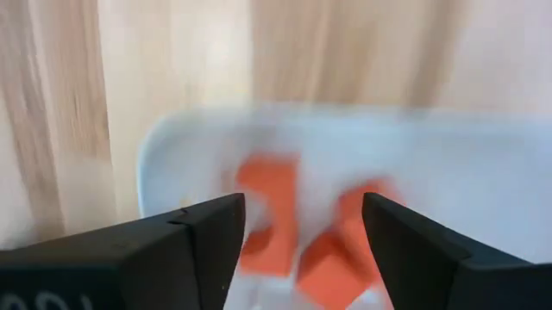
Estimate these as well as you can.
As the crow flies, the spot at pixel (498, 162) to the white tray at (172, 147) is 19 cm.
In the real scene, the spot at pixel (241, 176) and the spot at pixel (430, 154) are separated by 11 cm, point to point.
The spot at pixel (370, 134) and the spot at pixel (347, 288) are 8 cm apart.
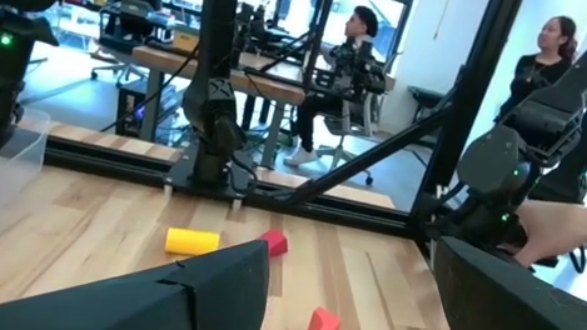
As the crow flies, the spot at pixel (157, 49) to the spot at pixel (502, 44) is 168 cm.
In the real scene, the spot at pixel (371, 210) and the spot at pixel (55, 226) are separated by 48 cm, point to point.
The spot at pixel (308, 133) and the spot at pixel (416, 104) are 197 cm apart.
